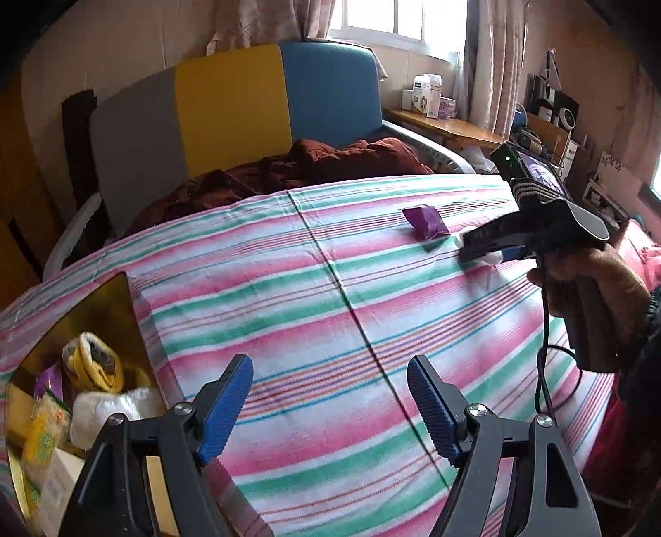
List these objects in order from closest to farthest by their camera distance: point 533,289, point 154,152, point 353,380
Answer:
point 353,380 → point 533,289 → point 154,152

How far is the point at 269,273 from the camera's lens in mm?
266

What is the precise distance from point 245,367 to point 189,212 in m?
0.528

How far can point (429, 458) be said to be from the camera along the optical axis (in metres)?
0.142

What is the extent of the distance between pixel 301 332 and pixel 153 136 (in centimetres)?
87.9

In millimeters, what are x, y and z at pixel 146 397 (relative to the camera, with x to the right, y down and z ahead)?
(-122, 73, 126)

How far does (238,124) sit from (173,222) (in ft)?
1.802

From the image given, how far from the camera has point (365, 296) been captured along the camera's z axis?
247mm

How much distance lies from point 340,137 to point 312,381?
2.947 feet

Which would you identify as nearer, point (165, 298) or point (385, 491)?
point (385, 491)

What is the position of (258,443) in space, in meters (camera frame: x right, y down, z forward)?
(-0.051, 0.111, 0.153)

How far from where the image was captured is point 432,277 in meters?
0.268

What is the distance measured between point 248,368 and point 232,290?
0.156 metres

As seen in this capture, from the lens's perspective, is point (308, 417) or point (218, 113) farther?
point (218, 113)

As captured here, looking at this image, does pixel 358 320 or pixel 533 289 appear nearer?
pixel 358 320

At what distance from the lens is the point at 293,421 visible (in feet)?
0.542

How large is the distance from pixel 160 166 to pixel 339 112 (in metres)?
0.669

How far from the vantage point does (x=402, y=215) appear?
35.6cm

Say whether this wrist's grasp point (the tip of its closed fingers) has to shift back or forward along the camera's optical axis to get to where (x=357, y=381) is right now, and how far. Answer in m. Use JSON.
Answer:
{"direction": "forward", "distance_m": 0.057}

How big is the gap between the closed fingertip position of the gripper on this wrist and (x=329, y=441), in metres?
0.076

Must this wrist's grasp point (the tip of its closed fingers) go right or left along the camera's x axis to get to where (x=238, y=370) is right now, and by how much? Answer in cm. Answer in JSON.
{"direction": "left", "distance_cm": 3.9}

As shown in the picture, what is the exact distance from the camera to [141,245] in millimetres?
314

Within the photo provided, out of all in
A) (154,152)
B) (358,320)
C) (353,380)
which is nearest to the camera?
(353,380)

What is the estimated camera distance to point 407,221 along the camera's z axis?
34.5 centimetres

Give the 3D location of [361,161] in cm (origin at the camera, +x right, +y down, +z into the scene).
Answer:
(7.2, -28.1, 50.7)

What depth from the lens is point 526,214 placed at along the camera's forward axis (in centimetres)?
15.3

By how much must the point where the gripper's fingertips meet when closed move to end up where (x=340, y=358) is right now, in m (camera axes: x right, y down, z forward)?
(0.010, 0.022, 0.071)
